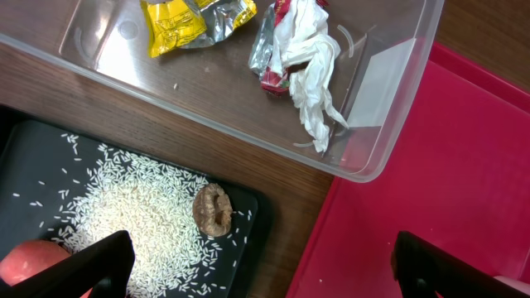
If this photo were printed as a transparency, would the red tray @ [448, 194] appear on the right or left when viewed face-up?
right
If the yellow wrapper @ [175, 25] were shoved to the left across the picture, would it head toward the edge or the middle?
the edge
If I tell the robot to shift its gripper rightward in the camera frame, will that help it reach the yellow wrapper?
no
